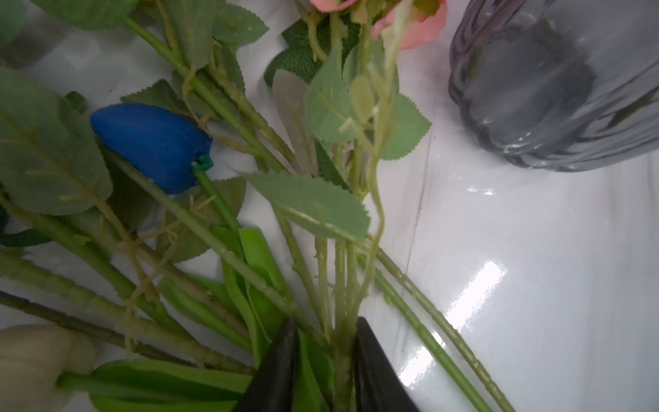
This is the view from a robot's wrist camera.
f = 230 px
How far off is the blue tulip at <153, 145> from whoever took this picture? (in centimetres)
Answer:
9.0 cm.
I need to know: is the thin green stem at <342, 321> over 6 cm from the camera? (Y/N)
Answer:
Y.
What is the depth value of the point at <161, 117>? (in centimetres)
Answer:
9.3 cm.
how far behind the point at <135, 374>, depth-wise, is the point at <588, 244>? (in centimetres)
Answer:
2.6 cm.
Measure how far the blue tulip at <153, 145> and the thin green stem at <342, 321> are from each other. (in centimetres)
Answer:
9.7 cm.
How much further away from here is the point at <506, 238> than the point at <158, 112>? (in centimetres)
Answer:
2.7 cm.
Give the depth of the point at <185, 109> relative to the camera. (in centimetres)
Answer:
11.1 cm.
